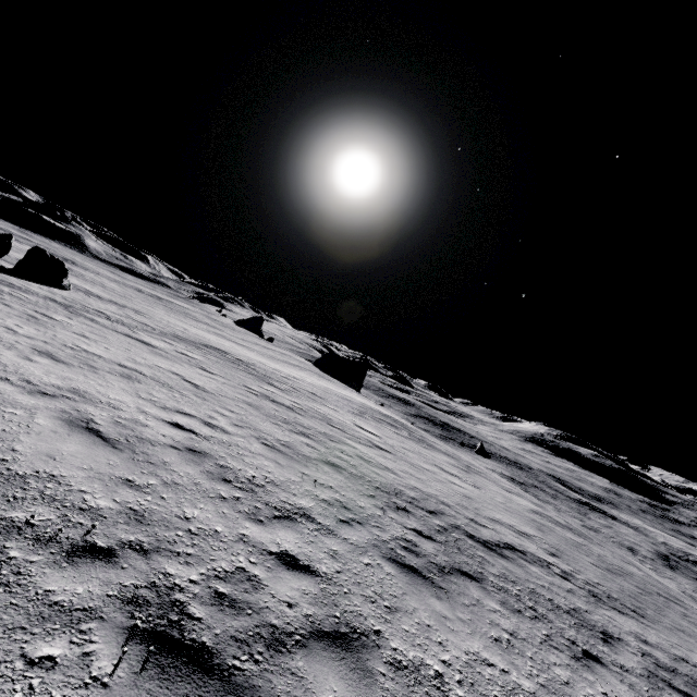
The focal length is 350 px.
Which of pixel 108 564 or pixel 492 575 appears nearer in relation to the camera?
pixel 108 564

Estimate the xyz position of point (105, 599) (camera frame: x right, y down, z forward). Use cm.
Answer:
(-211, 218, 302)

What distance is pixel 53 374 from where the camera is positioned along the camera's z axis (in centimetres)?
725

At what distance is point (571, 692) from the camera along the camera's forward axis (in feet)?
15.8

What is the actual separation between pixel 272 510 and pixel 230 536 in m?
1.20

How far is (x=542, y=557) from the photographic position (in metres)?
10.8

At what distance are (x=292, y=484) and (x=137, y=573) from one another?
388 cm

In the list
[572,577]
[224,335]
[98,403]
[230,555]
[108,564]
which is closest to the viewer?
[108,564]

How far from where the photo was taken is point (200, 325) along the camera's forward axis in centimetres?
5234

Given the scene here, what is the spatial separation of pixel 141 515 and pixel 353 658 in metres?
2.90

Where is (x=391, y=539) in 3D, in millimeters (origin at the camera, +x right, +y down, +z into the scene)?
(836, 3715, 6773)

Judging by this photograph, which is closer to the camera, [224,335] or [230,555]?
[230,555]

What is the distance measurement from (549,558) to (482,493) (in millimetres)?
5554

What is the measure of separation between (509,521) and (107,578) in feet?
45.6

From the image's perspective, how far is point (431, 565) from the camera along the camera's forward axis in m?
6.49

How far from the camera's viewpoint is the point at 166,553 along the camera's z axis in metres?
3.83

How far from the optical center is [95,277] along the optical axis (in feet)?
181

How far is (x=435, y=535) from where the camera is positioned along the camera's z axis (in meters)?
8.08

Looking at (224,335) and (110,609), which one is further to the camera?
(224,335)

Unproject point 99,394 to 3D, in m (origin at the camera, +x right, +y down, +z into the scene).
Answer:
(-5.15, 0.96, 7.22)

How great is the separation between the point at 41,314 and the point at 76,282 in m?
29.8

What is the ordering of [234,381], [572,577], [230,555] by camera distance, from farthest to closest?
[234,381]
[572,577]
[230,555]

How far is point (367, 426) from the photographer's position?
20.0 meters
